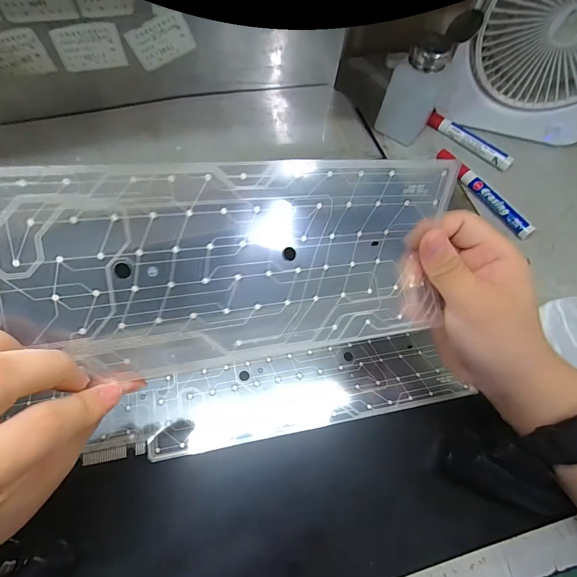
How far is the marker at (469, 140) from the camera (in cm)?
44.1
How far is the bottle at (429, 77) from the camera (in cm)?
40.1
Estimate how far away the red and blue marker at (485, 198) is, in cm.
40.4
